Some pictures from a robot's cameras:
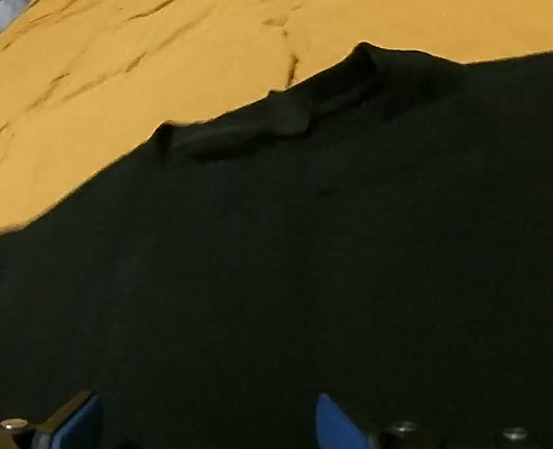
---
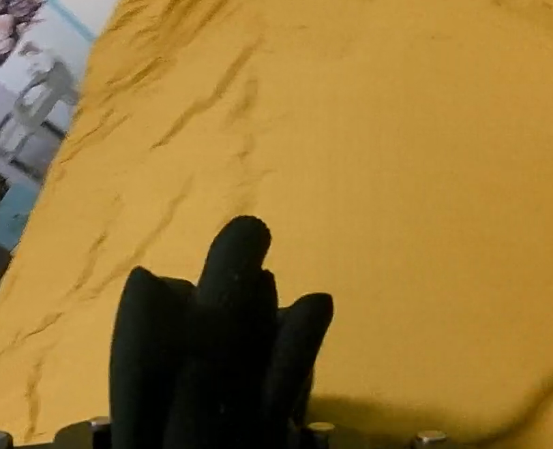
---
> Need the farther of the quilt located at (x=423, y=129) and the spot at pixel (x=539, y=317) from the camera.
quilt located at (x=423, y=129)
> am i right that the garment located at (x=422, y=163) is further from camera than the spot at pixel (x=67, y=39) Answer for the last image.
No
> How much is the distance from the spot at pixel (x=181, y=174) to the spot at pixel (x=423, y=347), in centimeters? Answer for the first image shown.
19.3
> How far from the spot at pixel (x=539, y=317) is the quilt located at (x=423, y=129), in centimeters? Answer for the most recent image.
20.1
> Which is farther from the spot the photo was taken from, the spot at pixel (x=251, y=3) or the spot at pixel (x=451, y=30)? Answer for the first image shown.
spot at pixel (x=251, y=3)
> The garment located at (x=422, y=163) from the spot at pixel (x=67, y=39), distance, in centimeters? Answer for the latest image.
191.5
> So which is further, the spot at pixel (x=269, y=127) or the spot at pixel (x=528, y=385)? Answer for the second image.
spot at pixel (x=269, y=127)
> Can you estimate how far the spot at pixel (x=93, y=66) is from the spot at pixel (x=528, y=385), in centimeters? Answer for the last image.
158.9
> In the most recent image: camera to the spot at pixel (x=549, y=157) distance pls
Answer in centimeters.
27.5
